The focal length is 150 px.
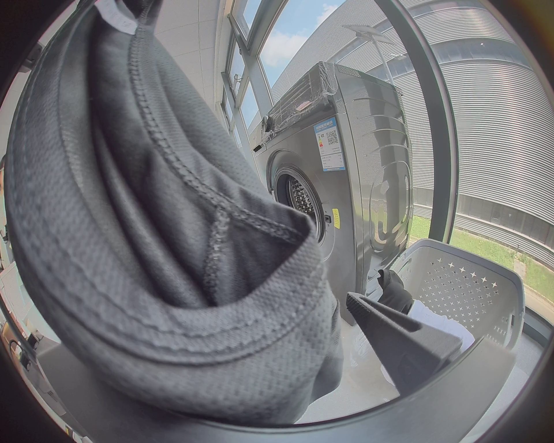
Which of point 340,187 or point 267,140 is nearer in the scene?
point 340,187

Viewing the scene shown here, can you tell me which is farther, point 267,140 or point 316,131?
point 267,140

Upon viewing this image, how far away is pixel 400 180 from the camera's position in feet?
1.194

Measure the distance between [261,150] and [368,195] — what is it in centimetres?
49.4

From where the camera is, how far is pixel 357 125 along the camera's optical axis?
264 millimetres

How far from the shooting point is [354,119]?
258 mm

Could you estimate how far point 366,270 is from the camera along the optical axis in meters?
0.405

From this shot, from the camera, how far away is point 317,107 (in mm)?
260

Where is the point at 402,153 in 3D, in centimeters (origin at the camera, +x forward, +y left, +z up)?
(34.1, -37.4, 20.1)

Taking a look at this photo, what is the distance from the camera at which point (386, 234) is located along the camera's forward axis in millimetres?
401

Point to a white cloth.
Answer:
[438, 320]

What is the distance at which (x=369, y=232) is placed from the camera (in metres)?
0.365

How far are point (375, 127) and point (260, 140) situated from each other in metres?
0.438

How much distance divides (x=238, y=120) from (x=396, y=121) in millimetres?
3284

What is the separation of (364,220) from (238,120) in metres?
3.385

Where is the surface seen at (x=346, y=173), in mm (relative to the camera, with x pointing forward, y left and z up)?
(291, -147, 98)

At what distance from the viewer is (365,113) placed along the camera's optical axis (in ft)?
0.863

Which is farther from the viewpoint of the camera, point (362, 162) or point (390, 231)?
point (390, 231)
